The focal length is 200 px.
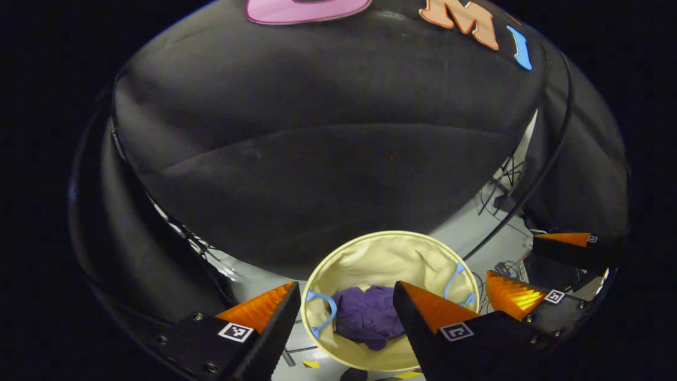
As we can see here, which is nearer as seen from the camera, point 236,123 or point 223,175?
point 236,123

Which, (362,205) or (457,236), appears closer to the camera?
(362,205)

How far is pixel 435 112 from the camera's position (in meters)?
0.403

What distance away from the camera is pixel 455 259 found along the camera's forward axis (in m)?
0.344

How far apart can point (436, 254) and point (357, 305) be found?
30.6 centimetres

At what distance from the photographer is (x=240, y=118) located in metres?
0.325

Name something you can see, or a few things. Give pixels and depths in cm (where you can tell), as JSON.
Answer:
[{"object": "black cloth wall", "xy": [324, 147], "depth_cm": 42.3}, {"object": "crumpled purple knit garment", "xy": [369, 315]}, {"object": "round cream laundry hamper", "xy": [383, 255], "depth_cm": 46.1}]

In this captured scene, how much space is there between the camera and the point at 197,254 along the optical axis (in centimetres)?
52.9

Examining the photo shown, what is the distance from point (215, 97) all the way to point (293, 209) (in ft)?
1.265

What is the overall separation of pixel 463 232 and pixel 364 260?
80.1 centimetres

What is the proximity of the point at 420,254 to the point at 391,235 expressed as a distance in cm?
10.5

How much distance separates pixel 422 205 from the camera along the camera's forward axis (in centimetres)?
68.6

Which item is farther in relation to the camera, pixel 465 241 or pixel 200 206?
pixel 465 241

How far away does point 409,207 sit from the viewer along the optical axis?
2.211 feet

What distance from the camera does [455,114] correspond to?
40.3 centimetres

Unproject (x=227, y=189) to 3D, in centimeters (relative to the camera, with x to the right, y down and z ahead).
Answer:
(-27.6, -0.9, 41.8)

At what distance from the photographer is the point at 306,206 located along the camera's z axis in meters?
0.532

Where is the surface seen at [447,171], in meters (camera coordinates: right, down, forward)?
(0.365, -0.081, 0.569)
